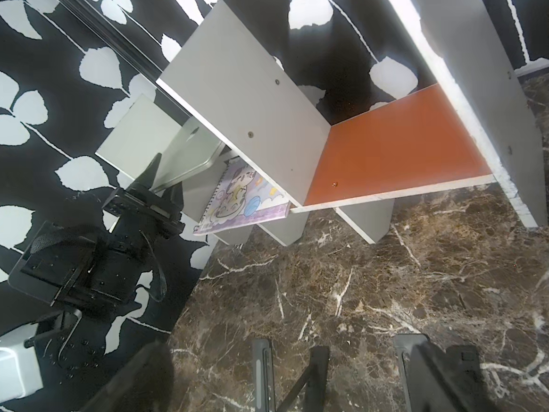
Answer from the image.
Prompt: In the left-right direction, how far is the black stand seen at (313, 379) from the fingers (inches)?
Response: 1.3 in right

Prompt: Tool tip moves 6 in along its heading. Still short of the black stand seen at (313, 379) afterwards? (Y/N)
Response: Y

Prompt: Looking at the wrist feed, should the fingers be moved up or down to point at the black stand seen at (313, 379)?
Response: down

